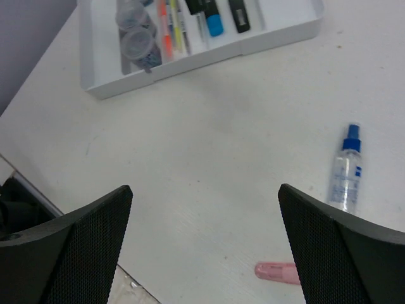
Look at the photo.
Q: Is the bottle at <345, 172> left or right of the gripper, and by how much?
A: That's 18.6 cm right.
